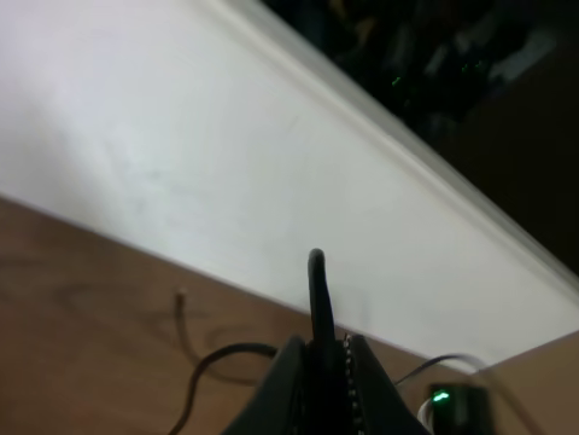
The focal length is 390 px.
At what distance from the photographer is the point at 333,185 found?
0.515 meters

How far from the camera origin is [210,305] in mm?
633

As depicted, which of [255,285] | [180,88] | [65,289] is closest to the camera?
[180,88]

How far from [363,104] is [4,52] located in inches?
14.08

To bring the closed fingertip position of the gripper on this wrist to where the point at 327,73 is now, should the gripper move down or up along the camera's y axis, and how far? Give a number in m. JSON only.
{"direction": "up", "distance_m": 0.189}

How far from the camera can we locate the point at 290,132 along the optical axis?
0.454m

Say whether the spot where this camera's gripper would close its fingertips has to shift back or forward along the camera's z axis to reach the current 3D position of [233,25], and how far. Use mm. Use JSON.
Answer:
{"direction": "forward", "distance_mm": 276}

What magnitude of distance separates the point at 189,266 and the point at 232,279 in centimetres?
7.5

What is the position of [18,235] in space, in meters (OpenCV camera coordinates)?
(-0.330, 0.022, 0.510)

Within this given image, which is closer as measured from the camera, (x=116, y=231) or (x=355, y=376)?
(x=355, y=376)

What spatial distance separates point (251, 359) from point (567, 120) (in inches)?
32.82

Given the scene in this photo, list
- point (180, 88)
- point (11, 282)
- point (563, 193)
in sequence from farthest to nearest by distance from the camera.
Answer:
point (563, 193), point (11, 282), point (180, 88)

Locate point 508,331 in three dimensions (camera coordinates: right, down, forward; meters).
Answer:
(0.505, 0.264, 0.855)

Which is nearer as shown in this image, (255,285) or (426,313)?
(255,285)

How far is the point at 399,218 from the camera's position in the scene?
0.565 meters

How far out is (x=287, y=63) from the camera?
15.56 inches

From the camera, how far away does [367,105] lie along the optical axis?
17.93 inches

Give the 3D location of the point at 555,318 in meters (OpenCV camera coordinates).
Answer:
(0.594, 0.226, 0.816)

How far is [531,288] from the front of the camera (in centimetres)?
72.0

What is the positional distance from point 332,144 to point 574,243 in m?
0.724

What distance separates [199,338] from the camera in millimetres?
589

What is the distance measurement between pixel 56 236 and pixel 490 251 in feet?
2.128

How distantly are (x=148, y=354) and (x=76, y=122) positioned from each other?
297 millimetres

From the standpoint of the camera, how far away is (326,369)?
8.2cm

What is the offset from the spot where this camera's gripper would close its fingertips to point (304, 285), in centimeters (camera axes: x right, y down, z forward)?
(2.0, 8.6, 59.9)

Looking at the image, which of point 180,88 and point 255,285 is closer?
point 180,88

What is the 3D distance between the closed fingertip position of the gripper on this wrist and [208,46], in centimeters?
36.0
